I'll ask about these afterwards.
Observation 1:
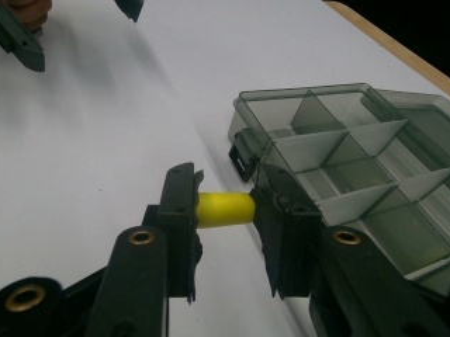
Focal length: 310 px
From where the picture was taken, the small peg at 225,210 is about 10 centimeters away.
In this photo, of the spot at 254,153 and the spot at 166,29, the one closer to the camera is the spot at 254,153.
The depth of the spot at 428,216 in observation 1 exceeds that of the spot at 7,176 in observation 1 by 6 centimeters.
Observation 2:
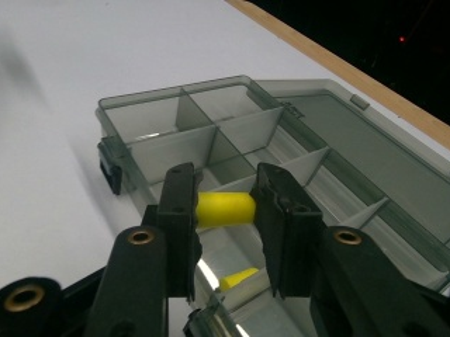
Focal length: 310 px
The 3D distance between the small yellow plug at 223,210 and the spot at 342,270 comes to 5 centimeters.
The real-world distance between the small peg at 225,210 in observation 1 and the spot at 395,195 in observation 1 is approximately 14 centimeters.
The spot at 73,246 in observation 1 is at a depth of 16 centimeters.
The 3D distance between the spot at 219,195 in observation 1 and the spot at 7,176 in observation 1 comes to 15 centimeters.
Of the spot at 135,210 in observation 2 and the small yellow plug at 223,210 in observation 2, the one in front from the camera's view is the small yellow plug at 223,210 in observation 2.
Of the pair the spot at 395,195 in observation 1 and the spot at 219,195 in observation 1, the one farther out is the spot at 395,195 in observation 1.
